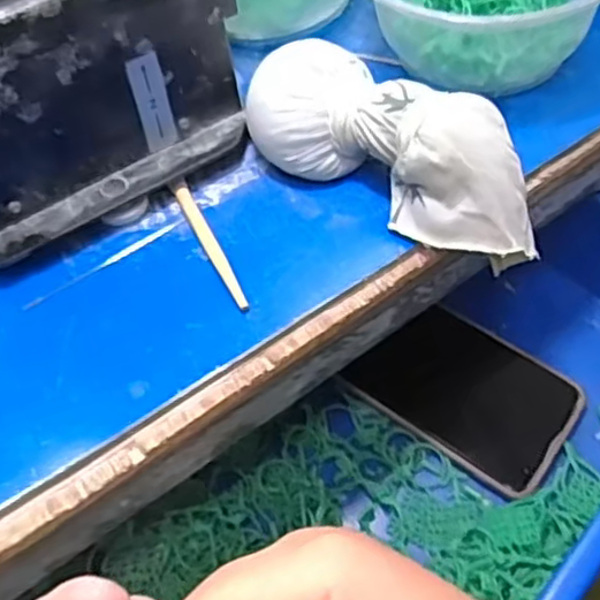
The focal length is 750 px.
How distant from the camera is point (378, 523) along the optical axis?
0.399 metres

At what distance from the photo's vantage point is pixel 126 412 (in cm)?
29.4

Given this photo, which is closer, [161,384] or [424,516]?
[161,384]

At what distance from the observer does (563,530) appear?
14.98 inches

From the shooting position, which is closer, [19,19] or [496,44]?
[19,19]

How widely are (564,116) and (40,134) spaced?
0.246 m

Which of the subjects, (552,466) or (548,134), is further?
(552,466)

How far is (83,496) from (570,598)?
0.653 feet

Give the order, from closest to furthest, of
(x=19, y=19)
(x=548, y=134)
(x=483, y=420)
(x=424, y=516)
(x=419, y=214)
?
1. (x=19, y=19)
2. (x=419, y=214)
3. (x=548, y=134)
4. (x=424, y=516)
5. (x=483, y=420)

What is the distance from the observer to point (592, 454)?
16.06 inches

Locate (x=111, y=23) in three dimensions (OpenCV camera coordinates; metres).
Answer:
(-0.075, -0.110, 0.296)

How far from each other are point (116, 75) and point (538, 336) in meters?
0.284

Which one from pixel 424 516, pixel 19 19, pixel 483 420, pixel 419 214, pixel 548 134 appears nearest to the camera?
pixel 19 19

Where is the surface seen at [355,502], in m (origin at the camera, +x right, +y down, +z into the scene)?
(0.029, 0.107, 0.406)

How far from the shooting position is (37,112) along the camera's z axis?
1.008 feet

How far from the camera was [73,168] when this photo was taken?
1.105 feet

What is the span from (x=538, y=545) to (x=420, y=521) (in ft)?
0.192

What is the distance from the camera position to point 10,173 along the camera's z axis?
0.321 metres

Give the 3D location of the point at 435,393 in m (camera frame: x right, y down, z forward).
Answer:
(0.105, 0.072, 0.586)

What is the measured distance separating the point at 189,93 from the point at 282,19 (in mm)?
91

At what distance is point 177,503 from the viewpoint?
0.396 m

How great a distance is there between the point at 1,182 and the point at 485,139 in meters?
0.204

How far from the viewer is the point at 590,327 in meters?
0.450
